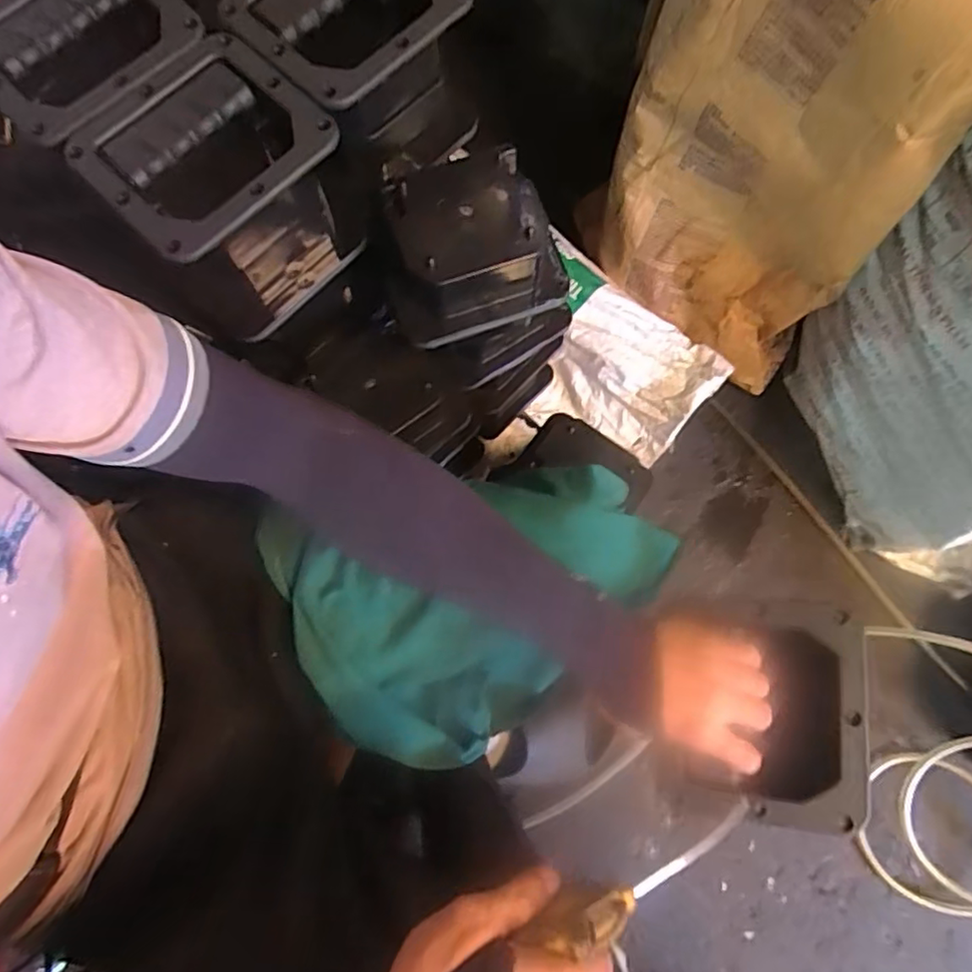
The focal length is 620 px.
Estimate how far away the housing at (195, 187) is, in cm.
47.7
